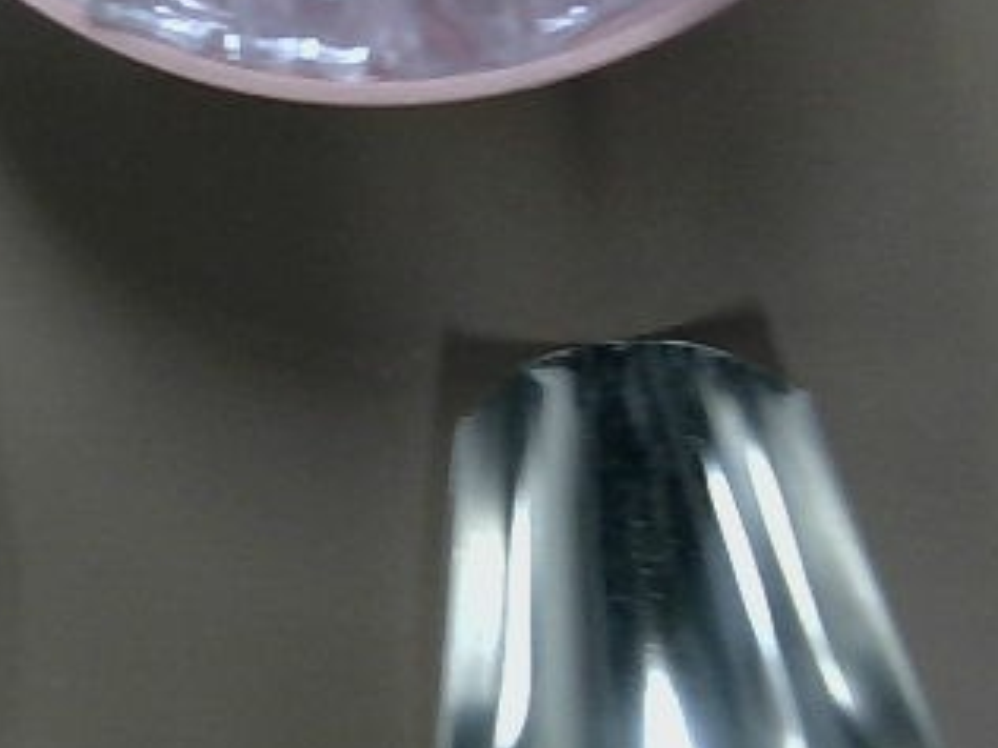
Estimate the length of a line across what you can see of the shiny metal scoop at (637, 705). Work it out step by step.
Physical size ≈ 9.6 cm
Edge pixels: (443, 705), (923, 705)
Size in pixels = 923 - 443 = 480 px
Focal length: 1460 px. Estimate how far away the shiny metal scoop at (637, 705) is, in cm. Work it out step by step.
Depth = focal length * physical size / size in pixels = 1460 * 9.6 / 480 = 29.2 cm
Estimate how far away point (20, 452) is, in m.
0.33
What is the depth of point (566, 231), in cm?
31.7
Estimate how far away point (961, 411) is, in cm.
31.2
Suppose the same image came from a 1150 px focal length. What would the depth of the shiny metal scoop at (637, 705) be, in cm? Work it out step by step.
Depth = focal length * physical size / size in pixels = 1150 * 9.6 / 480 = 23.0 cm
